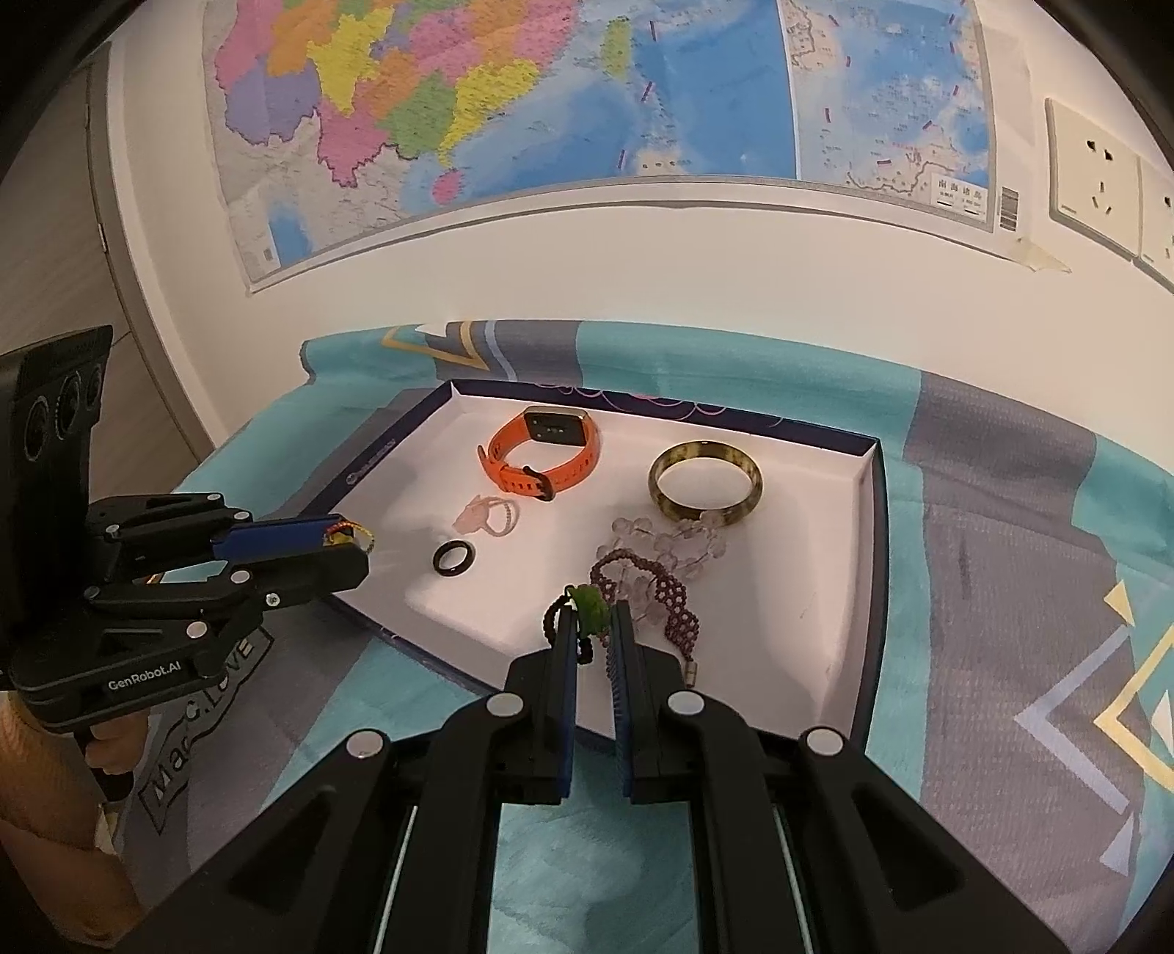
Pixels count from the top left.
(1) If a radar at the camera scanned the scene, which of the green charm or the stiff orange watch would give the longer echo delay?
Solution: the stiff orange watch
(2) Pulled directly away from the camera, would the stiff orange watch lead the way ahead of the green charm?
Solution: yes
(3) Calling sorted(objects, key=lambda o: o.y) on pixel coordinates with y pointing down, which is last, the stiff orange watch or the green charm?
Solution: the green charm
